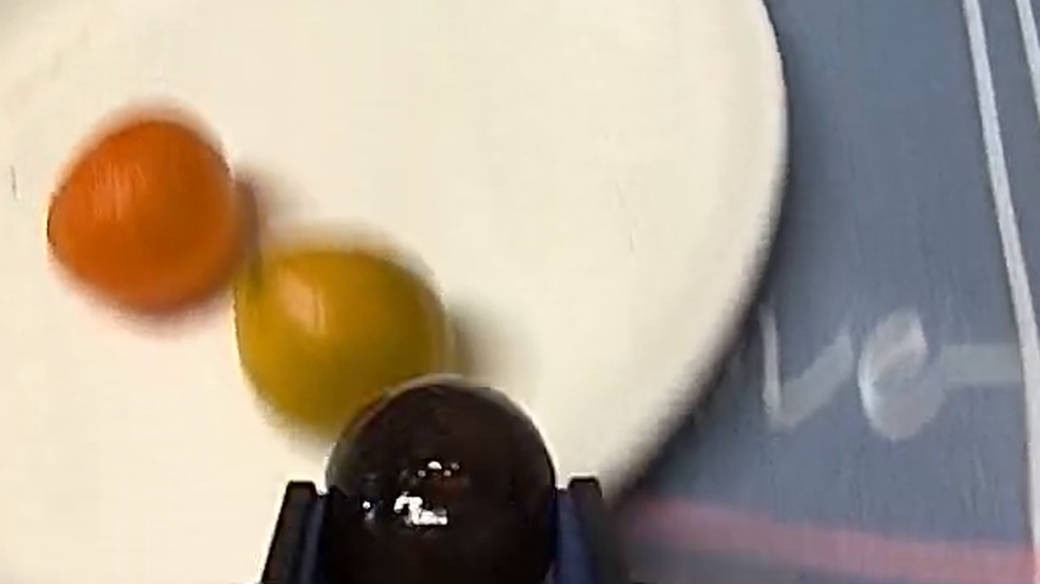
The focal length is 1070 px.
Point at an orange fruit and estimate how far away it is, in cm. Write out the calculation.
Pixel: (147, 225)
Endpoints: (84, 287), (219, 151)
Size in the image = √((219 − 84)² + (287 − 151)²) = 192 px
Real size ≈ 4.2 cm
Distance = focal length × real size / size in the image = 1070 × 4.2 / 192 = 23.4 cm
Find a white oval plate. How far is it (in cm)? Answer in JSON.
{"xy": [466, 35], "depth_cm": 26.8}
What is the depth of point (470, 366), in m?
0.213
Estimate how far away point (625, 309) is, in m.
0.209
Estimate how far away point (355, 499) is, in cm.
12.1
